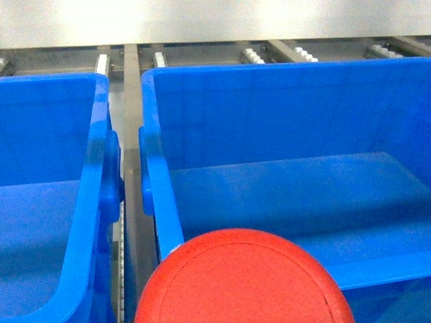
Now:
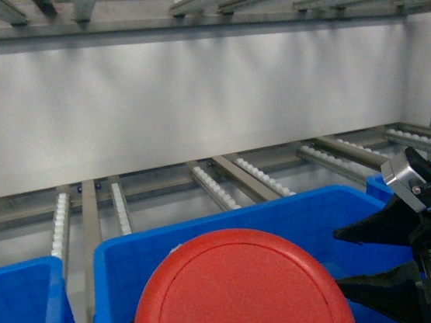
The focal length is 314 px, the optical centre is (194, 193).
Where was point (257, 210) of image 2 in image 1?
[327, 67]
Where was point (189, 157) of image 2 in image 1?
[242, 35]
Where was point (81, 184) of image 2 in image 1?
[123, 47]
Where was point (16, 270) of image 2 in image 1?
[60, 79]
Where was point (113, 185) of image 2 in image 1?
[157, 54]
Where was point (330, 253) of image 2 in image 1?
[390, 142]
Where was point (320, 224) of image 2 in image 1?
[391, 104]
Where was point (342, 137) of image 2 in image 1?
[424, 41]
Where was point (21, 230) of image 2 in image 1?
hidden
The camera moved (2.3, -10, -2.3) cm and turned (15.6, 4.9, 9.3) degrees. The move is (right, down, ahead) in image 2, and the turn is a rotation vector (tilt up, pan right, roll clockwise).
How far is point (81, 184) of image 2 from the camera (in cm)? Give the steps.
Match in image 1: (123, 47)
Lens distortion: small
Without the rotation = (123, 47) rotated by (-15.6, -4.9, -9.3) degrees = (86, 153)
Parallax in y = 153 - 184 = -31 px
Pixels from centre = 153 - 193 = -40 px
Depth = (focal length * move down - pixels from centre * move ahead) / parallax = (314 * (-10) - (-40) * (-2.3)) / (-31) = (-3140 - 92) / (-31) = -3232 / (-31) = 104.3 cm
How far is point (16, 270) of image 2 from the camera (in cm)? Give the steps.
Match in image 1: (60, 79)
Lens distortion: small
Without the rotation = (60, 79) rotated by (-15.6, -4.9, -9.3) degrees = (25, 191)
Parallax in y = 191 - 270 = -79 px
Pixels from centre = 191 - 193 = -2 px
Depth = (focal length * move down - pixels from centre * move ahead) / parallax = (314 * (-10) - (-2) * (-2.3)) / (-79) = (-3140 - 4.6) / (-79) = -3144.6 / (-79) = 39.8 cm
